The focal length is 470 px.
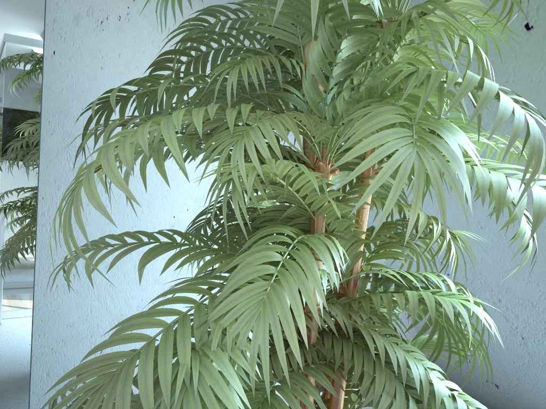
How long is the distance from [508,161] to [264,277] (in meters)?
0.69

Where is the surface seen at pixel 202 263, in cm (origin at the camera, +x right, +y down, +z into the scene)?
(-29, 24, 194)

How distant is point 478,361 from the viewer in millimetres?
2412

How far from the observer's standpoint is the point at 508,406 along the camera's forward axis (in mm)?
2454

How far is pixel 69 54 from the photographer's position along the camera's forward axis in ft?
5.29

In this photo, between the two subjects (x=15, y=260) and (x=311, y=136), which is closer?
(x=311, y=136)

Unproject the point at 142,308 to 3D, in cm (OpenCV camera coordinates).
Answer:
(-50, 40, 182)

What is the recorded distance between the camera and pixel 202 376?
0.57m

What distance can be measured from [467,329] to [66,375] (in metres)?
2.14

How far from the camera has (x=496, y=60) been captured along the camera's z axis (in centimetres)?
138

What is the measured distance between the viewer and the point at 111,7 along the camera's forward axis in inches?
66.0

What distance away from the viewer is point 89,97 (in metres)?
1.66

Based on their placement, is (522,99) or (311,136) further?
(311,136)

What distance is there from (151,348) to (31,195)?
48.3 inches

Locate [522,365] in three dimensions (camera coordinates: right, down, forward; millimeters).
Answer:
(1138, 733, 2155)

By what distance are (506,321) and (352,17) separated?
1.76 metres

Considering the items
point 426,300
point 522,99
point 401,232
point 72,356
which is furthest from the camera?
point 72,356

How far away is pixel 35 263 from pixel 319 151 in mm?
1230

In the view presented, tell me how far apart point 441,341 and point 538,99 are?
2.74 feet

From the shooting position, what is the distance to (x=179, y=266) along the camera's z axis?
720mm

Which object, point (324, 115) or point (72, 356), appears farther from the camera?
point (72, 356)

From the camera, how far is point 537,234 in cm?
165

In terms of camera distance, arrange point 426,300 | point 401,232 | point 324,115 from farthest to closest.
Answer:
1. point 401,232
2. point 324,115
3. point 426,300
